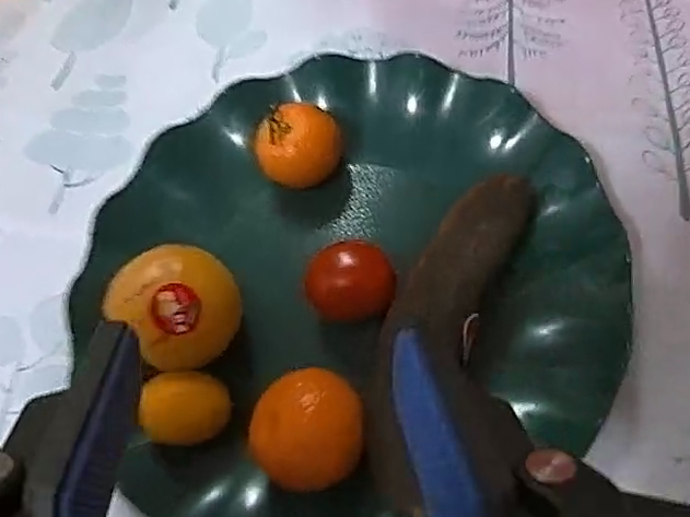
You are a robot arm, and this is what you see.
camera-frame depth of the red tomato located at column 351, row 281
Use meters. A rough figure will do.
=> Approx. 0.26m
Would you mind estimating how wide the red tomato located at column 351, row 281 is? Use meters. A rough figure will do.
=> Approx. 0.04m
